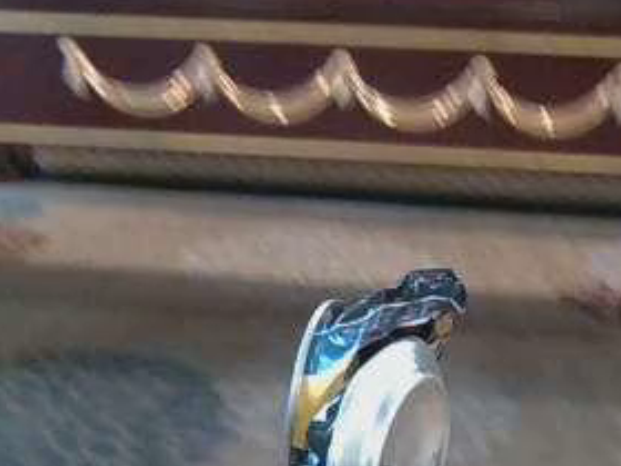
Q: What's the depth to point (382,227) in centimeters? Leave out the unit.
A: 179.5
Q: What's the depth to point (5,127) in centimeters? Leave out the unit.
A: 74.2
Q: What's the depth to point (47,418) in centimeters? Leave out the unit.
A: 91.3
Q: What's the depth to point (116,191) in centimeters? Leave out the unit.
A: 201.6
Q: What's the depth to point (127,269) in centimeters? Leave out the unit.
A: 144.1
